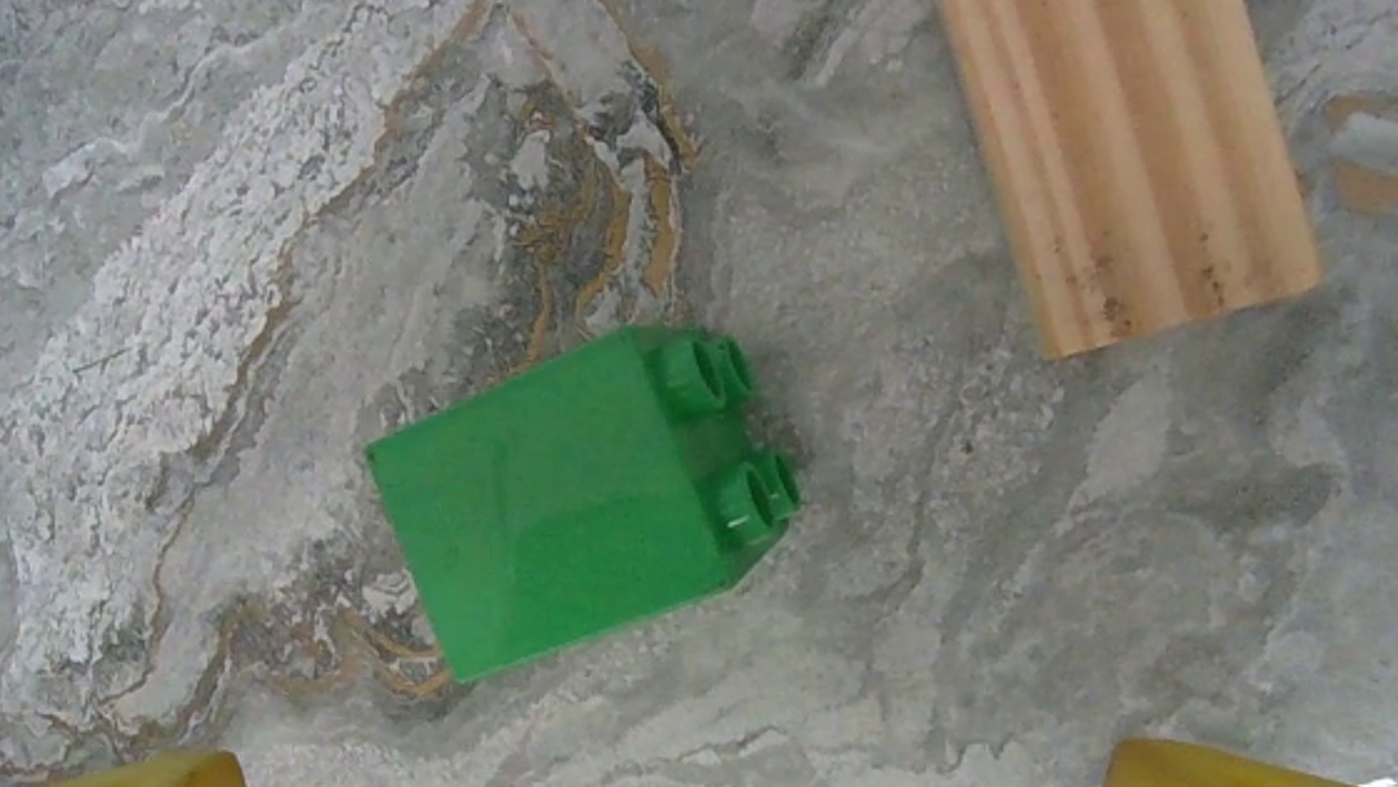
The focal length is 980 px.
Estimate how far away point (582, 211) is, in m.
0.14
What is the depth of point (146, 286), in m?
0.17
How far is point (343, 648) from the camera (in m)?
0.16
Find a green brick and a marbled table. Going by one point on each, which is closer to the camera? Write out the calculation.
Green brick: pixel (577, 503), depth ≈ 11.1 cm
Marbled table: pixel (193, 201), depth ≈ 16.3 cm
Compare the depths: 11.1 < 16.3
Answer: green brick
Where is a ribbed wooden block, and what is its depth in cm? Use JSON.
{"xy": [1112, 76], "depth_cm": 10.7}
